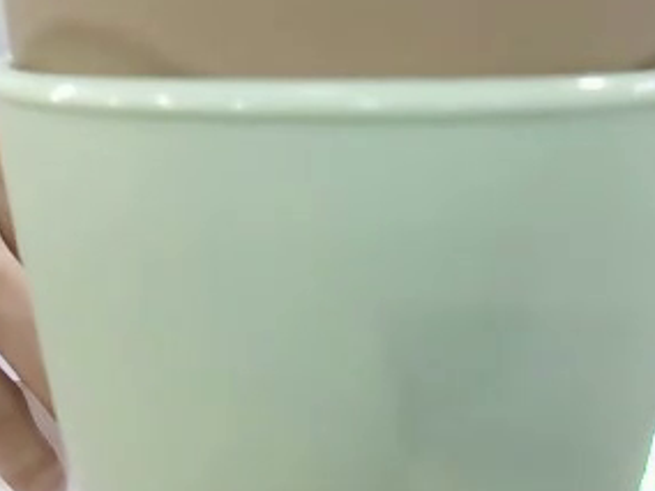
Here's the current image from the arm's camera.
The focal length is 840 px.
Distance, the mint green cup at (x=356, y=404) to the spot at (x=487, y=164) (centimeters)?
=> My estimate is 2.3 cm.
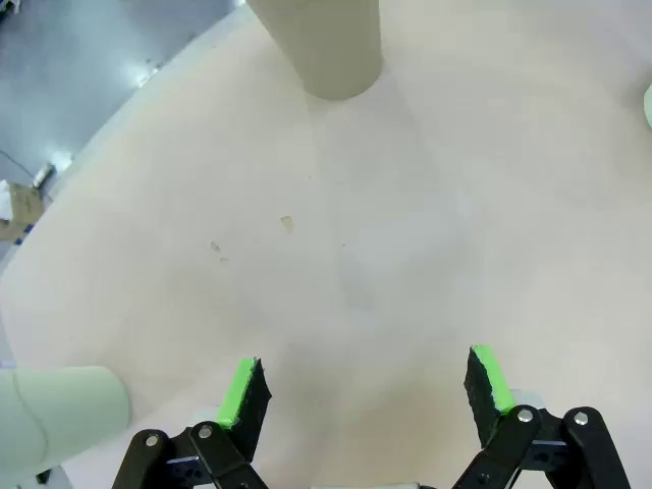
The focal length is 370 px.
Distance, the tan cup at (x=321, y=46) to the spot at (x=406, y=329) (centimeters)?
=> My estimate is 18.4 cm.
